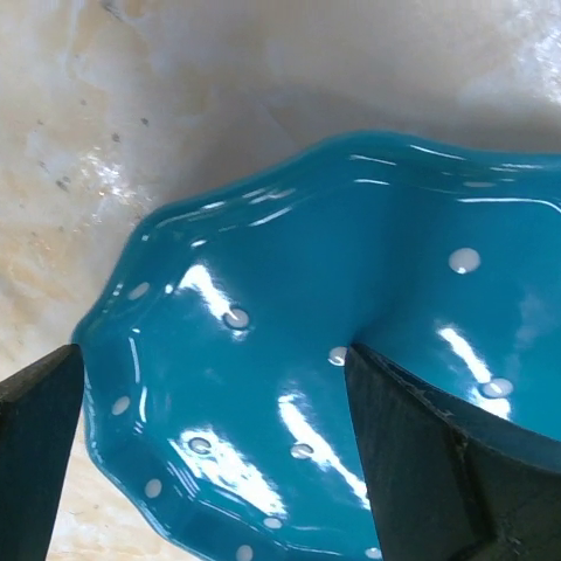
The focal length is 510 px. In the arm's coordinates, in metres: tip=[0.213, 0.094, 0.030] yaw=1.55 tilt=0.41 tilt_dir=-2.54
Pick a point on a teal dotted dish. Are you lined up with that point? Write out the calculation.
Teal dotted dish: pixel (518, 269)
Going straight down, the gripper lands at: (220, 339)
Gap right in the picture ≈ 0.075 m
Gap up in the picture ≈ 0.035 m
Picture right, in the arm's axes = (cos(yaw), sin(yaw)) = (cos(1.55), sin(1.55)) = (0.021, 1.000)
Picture up, in the arm's axes = (-sin(yaw), cos(yaw)) = (-1.000, 0.021)
Move = gap right × picture right + gap up × picture up = 0.075 × (0.021, 1.000) + 0.035 × (-1.000, 0.021) = (-0.033, 0.076) m
Target = tip + move = (0.213, 0.094) + (-0.033, 0.076) = (0.180, 0.170) m
Length of the move = √((-0.033)² + 0.076²) = 0.083 m
Lined up (within 0.02 m)? 0.083 ≥ 0.02, so no
